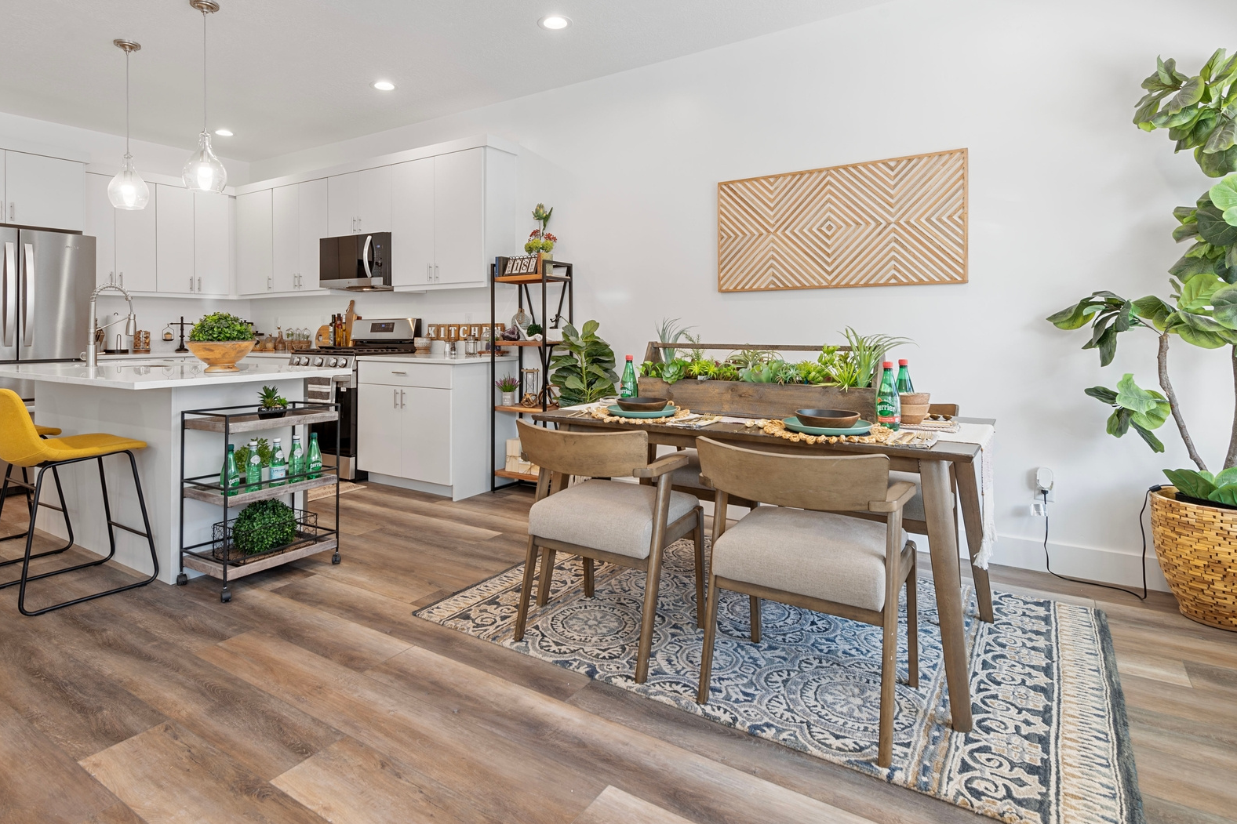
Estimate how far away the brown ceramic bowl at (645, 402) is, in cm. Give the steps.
Opposite edges: (616, 403), (666, 403)
Actual size ≈ 18.9 cm
Apparent size = 666 - 616 = 50 px
Focal length ≈ 700 px
Depth = focal length × actual size / apparent size = 700 × 18.9 / 50 = 264.6 cm
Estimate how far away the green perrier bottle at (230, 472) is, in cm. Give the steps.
Opposite edges: (230, 443), (230, 494)
Actual size ≈ 22.3 cm
Apparent size = 494 - 443 = 51 px
Depth = focal length × actual size / apparent size = 700 × 22.3 / 51 = 306.1 cm
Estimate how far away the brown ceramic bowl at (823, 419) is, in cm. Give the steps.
Opposite edges: (795, 415), (859, 419)
Actual size ≈ 20.7 cm
Apparent size = √((859 - 795)² + (419 - 415)²) = 64 px
Depth = focal length × actual size / apparent size = 700 × 20.7 / 64 = 226.4 cm
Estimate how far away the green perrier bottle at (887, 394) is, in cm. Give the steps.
Opposite edges: (886, 360), (887, 426)
Actual size ≈ 22.1 cm
Apparent size = √((887 - 886)² + (426 - 360)²) = 66 px
Depth = focal length × actual size / apparent size = 700 × 22.1 / 66 = 234.4 cm
